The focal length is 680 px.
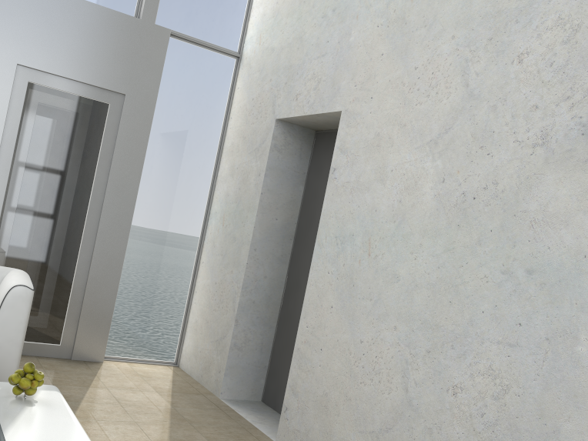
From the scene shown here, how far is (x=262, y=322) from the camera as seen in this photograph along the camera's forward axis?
16.8 feet

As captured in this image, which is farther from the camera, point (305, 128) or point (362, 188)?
point (305, 128)

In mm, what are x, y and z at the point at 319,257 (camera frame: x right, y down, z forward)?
(158, 226, 4167)

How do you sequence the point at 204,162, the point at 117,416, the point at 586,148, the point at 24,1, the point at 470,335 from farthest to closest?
the point at 204,162
the point at 24,1
the point at 117,416
the point at 470,335
the point at 586,148

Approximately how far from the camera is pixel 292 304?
503 cm

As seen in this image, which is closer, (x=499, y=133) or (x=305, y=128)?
(x=499, y=133)

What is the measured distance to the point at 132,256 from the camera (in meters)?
5.56

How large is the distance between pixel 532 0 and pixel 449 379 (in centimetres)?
173

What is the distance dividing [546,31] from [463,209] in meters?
0.85

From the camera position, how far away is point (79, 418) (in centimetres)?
392

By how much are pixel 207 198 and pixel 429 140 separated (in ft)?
9.08

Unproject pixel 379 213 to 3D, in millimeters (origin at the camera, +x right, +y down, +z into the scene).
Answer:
(468, -38, 3724)

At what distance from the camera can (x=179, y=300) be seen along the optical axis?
5.78 metres

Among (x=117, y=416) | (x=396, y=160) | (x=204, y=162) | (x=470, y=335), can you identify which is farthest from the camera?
(x=204, y=162)

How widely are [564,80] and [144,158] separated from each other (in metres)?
3.49

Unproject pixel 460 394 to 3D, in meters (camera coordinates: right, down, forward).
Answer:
(0.73, 0.76, 2.97)

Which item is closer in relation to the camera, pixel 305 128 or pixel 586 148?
pixel 586 148

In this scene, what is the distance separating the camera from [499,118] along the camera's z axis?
3.08 meters

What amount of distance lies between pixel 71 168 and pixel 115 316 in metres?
1.24

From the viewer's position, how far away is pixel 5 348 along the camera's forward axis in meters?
3.83

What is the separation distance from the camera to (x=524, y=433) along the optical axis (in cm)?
264

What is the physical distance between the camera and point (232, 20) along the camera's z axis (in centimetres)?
583

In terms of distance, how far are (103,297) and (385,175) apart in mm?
2706
